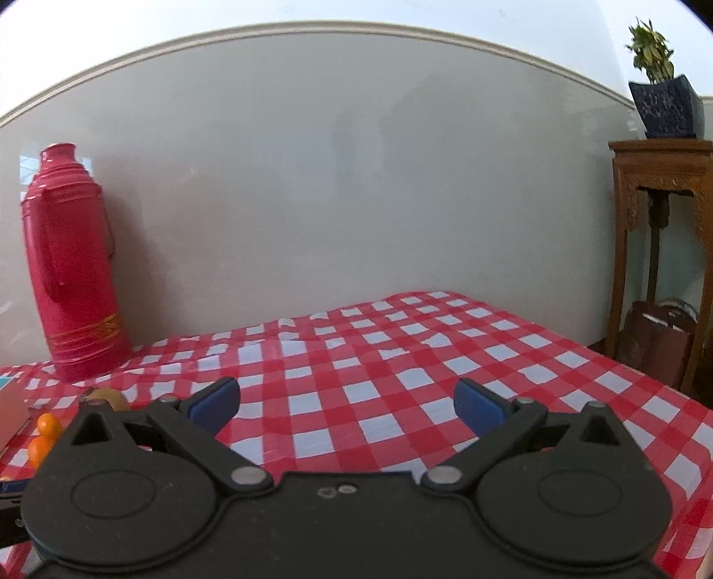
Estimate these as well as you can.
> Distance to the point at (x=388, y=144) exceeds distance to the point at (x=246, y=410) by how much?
25.5 centimetres
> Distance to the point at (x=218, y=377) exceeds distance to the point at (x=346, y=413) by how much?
8.6 centimetres
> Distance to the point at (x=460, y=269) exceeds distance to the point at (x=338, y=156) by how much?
10.0 centimetres
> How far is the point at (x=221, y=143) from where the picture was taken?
48.5 centimetres
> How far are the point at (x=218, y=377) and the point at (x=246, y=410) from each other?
9.4 centimetres
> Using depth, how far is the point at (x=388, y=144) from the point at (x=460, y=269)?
28.0 centimetres
